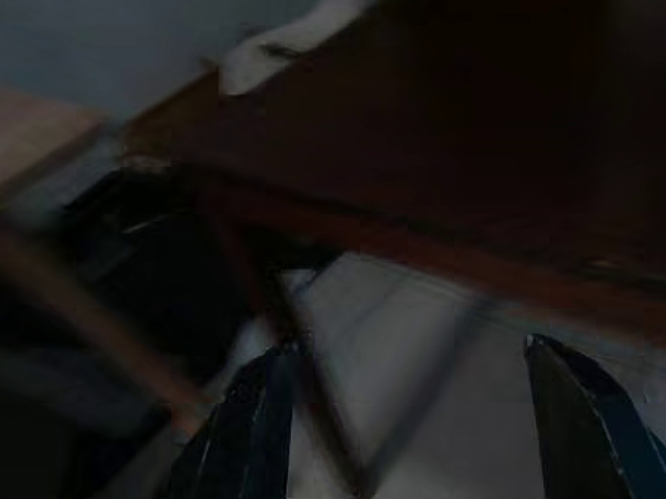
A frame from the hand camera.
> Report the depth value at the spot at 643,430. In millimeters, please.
Around 75 mm.
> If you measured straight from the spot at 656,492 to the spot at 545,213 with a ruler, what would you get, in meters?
It comes to 0.291 m.
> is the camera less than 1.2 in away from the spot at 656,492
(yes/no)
no
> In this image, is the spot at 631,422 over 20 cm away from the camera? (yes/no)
no
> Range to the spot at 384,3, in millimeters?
The spot at 384,3 sits about 816 mm away.
